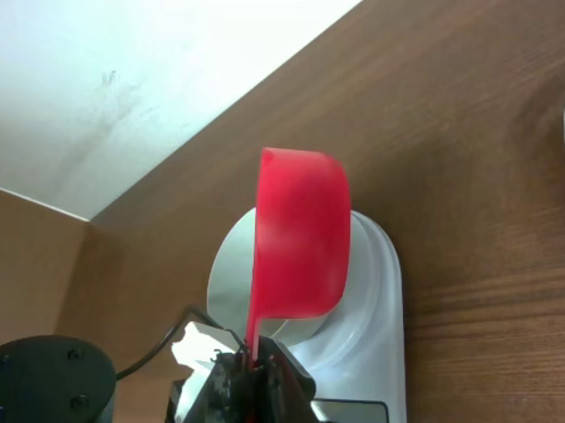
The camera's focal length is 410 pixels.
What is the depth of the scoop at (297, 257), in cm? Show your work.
Real size ≈ 2.6 cm
Endpoints: (253, 254), (348, 262)
Apparent size = √((348 − 253)² + (262 − 254)²) = 95 px
Distance from the camera = focal length × real size / apparent size = 410 × 2.6 / 95 = 11.2 cm
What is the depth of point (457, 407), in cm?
25.1
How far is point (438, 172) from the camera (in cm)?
32.6
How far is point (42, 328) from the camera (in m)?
0.932
